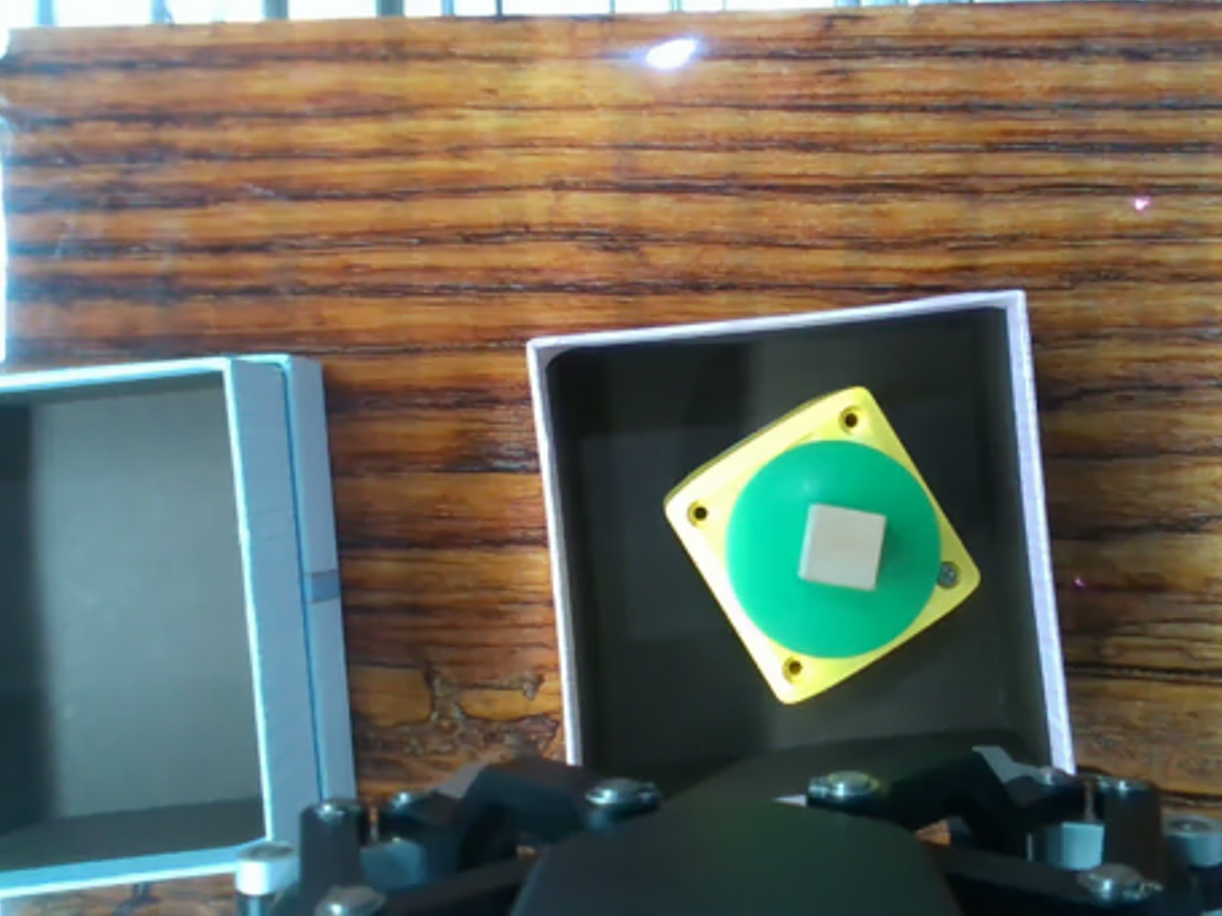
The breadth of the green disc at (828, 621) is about 57 mm.
